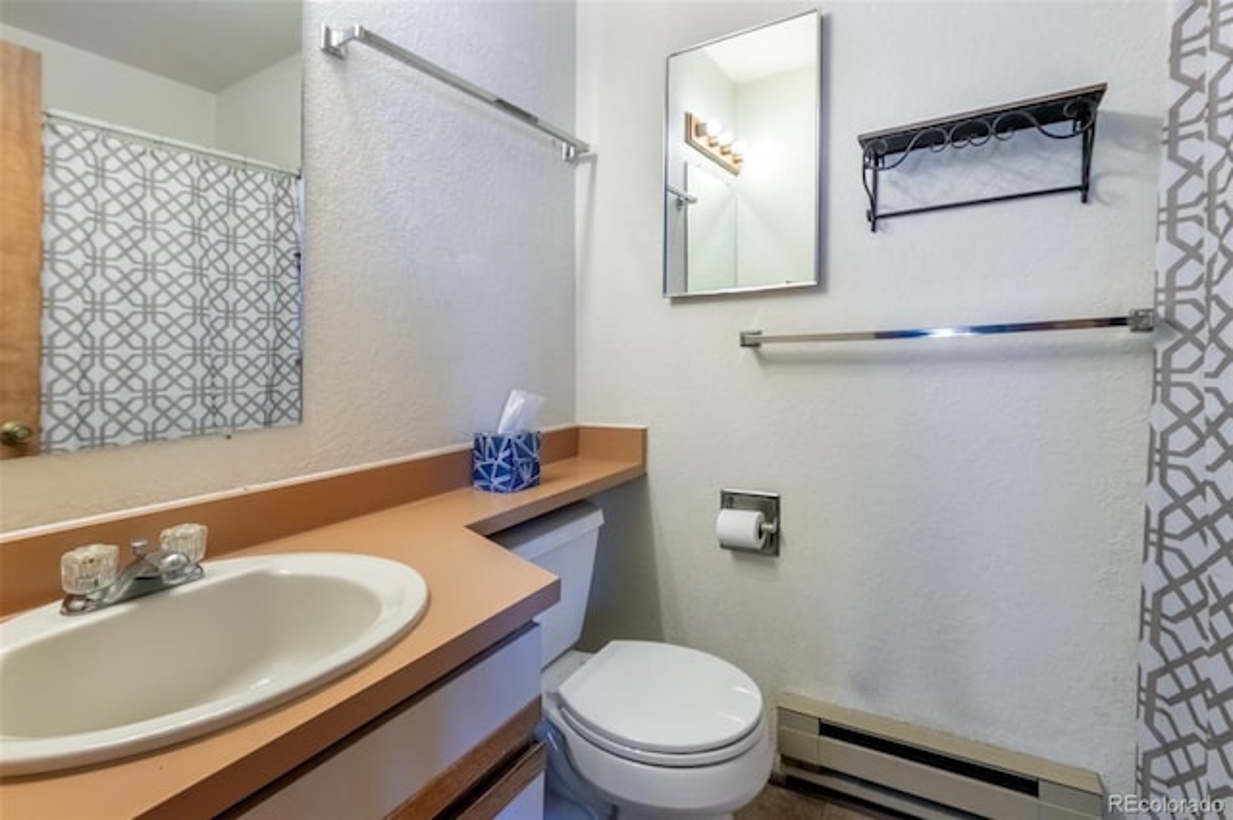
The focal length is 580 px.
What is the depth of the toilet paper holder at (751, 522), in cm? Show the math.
Edge pixels: (747, 490), (747, 553)
True span ≈ 16.1 cm
Apparent span = 553 - 490 = 63 px
Depth = focal length · true span / apparent span = 580 · 16.1 / 63 = 148.2 cm
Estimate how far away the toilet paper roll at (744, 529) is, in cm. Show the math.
Edge pixels: (715, 533), (765, 533)
True span ≈ 12.6 cm
Apparent span = 765 - 715 = 50 px
Depth = focal length · true span / apparent span = 580 · 12.6 / 50 = 146.2 cm
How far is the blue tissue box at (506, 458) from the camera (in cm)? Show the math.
Edge pixels: (471, 461), (541, 461)
True span ≈ 16.2 cm
Apparent span = 541 - 471 = 70 px
Depth = focal length · true span / apparent span = 580 · 16.2 / 70 = 134.2 cm
